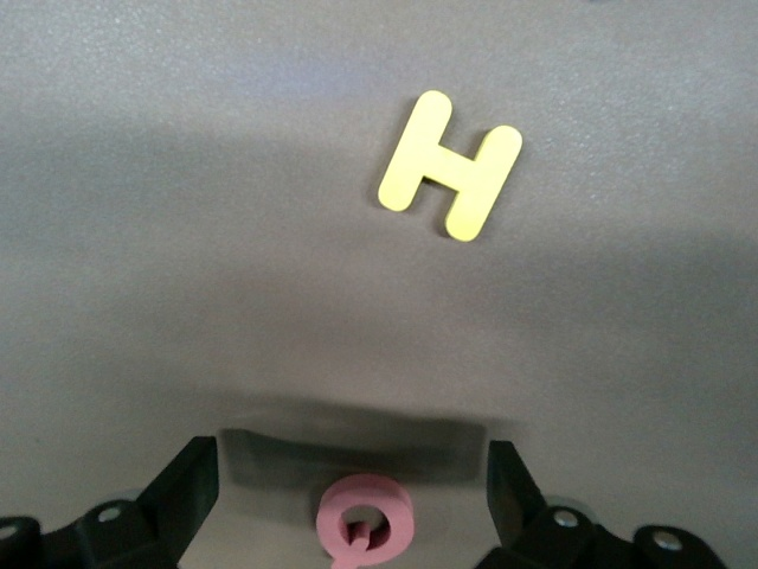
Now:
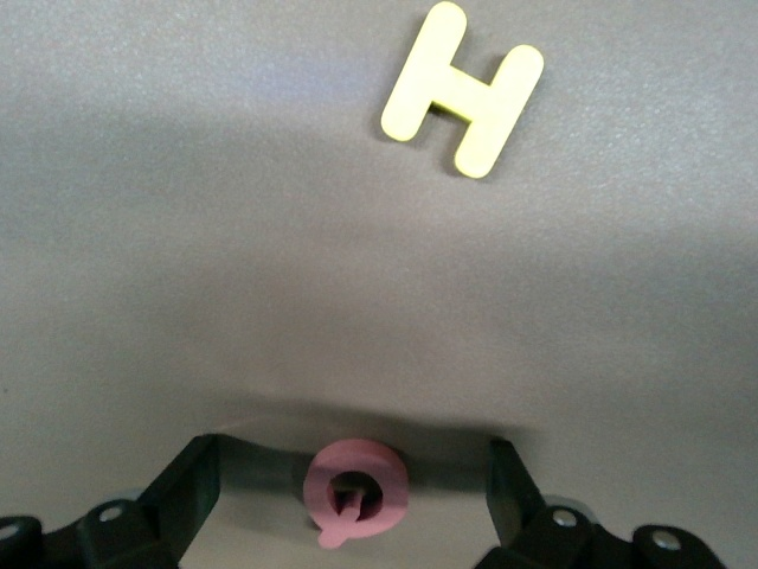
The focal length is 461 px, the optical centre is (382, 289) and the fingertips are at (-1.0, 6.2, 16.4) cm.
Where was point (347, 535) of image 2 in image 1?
[358, 563]
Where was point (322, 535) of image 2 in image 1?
[334, 563]
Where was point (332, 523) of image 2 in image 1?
[343, 552]
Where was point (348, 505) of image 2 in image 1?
[358, 535]
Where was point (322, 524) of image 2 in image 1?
[334, 553]
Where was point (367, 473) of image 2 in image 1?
[374, 505]
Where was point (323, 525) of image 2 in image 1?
[335, 554]
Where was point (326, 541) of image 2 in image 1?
[338, 567]
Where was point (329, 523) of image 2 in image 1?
[341, 552]
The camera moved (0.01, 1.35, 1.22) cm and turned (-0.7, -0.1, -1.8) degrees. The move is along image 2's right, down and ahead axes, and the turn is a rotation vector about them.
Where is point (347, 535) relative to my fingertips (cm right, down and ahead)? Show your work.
Same point in image 1: (358, 563)
Lens distortion: small
Corrected for the turn = (358, 563) rotated by (0.7, 0.1, 1.8) degrees = (351, 555)
Shift in y = 555 - 535 = 20 px
Pixels from centre = 555 - 289 = 266 px
Depth = (focal length * move down - pixels from centre * move ahead) / shift = (461 * 1.35 - 266 * 1.22) / 20 = (622.35 - 324.52) / 20 = 297.83 / 20 = 14.9 cm
Right of the camera = (x - centre x) * depth / focal length = (347 - 382) * 14.9 / 461 = -1.1 cm
Down from the camera = (y - centre y) * depth / focal length = (535 - 289) * 14.9 / 461 = 8.0 cm
From the fingertips = (right, down, depth) - fingertips = (-1.1, 8.0, 14.9) - (-1.0, 6.2, 16.4) = (-0.1, 1.8, -1.5) cm
Between the fingers? maybe
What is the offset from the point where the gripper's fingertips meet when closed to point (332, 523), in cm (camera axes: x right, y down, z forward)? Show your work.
Same point in image 1: (343, 552)
Lens distortion: small, but the parallax is too slight for a reliable depth
Depth by eye ~ 14.4 cm
Right of the camera = (x - centre x) * depth / focal length = (332 - 382) * 14.4 / 461 = -1.6 cm
Down from the camera = (y - centre y) * depth / focal length = (523 - 289) * 14.4 / 461 = 7.3 cm
From the fingertips = (right, down, depth) - fingertips = (-1.6, 7.3, 14.4) - (-1.0, 6.2, 16.4) = (-0.6, 1.1, -2.0) cm
Between the fingers? yes
